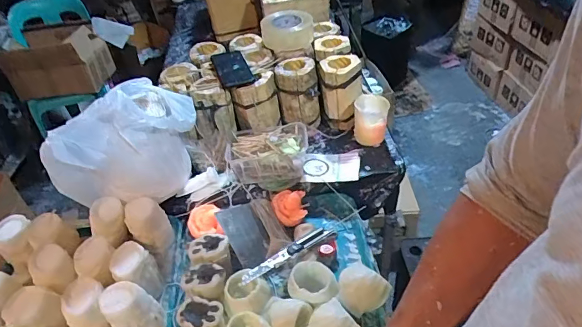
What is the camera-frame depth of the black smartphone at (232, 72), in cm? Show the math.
Edges: (225, 52), (240, 86)
True size across the view ~ 8.5 cm
Size in pixels = sqrt((240 - 225)**2 + (86 - 52)**2) = 37 px
Focal length ~ 410 px
Depth = focal length * true size / size in pixels = 410 * 8.5 / 37 = 94.2 cm
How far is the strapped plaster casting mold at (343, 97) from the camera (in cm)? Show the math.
Edges: (339, 55), (344, 130)
True size across the view ~ 17.9 cm
Size in pixels = sqrt((344 - 339)**2 + (130 - 55)**2) = 75 px
Depth = focal length * true size / size in pixels = 410 * 17.9 / 75 = 97.9 cm
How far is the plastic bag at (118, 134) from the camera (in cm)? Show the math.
Edges: (40, 155), (190, 155)
True size across the view ~ 27.9 cm
Size in pixels = 190 - 40 = 150 px
Depth = focal length * true size / size in pixels = 410 * 27.9 / 150 = 76.3 cm
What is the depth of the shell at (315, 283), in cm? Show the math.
Edges: (287, 284), (338, 284)
True size across the view ~ 8.3 cm
Size in pixels = 338 - 287 = 51 px
Depth = focal length * true size / size in pixels = 410 * 8.3 / 51 = 66.7 cm
